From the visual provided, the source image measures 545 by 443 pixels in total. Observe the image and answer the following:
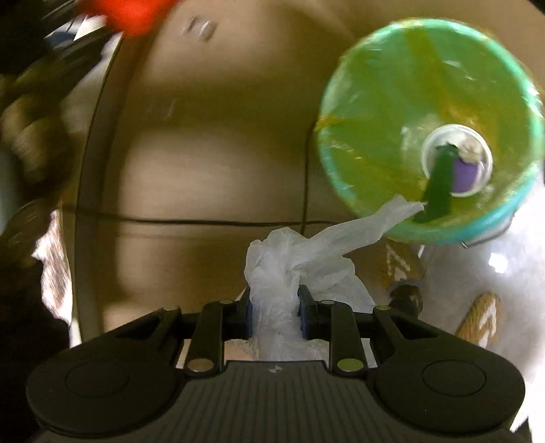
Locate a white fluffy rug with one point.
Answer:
(503, 279)

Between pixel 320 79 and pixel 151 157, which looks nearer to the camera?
pixel 151 157

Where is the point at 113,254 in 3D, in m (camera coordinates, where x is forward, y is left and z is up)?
(0.272, 0.202, -0.030)

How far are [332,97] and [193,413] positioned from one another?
398 millimetres

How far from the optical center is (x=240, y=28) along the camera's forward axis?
260 mm

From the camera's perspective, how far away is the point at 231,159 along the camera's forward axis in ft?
1.097

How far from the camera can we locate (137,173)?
0.868ft

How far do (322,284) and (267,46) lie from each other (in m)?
0.338

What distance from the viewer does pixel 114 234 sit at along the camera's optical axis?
26.8 cm

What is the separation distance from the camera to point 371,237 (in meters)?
0.147

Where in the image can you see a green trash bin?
(429, 129)

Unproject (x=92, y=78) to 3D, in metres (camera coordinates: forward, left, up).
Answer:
(0.186, 0.200, 0.166)

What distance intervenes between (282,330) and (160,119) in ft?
0.881

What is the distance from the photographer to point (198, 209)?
0.325m

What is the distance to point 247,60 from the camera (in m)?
0.292

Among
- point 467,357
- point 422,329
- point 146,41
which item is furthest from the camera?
point 146,41

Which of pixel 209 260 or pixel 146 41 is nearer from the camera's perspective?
pixel 146 41

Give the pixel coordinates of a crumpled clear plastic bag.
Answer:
[290, 266]

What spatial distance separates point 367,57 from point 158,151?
330 millimetres

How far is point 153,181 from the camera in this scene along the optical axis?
11.01 inches
